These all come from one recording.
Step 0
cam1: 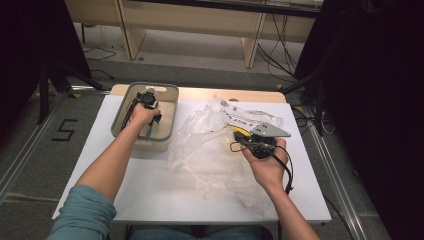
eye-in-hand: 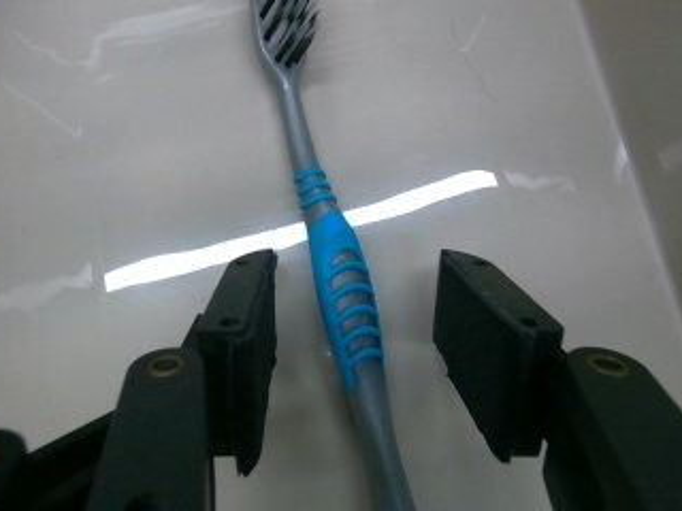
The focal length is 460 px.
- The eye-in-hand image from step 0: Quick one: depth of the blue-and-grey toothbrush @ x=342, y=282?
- Roughly 95 millimetres
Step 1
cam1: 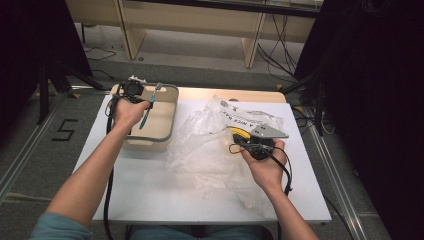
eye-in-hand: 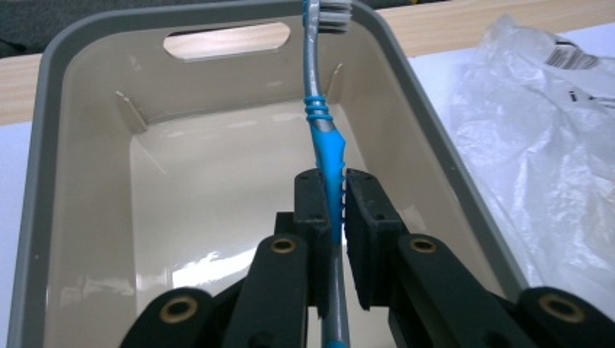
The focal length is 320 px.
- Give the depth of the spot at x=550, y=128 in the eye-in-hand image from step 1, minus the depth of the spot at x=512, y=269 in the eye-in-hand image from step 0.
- 93 millimetres
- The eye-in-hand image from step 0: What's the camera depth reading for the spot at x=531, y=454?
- Roughly 72 millimetres
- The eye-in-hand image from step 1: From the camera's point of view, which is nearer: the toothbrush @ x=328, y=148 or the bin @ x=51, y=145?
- The toothbrush
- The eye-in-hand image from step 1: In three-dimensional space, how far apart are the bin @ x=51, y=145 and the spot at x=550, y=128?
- Roughly 293 millimetres
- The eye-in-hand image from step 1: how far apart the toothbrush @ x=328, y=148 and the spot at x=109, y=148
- Roughly 175 millimetres
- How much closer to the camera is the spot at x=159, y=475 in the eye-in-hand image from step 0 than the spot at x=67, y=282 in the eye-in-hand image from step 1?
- 90 millimetres
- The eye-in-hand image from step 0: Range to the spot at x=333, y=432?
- Roughly 110 millimetres
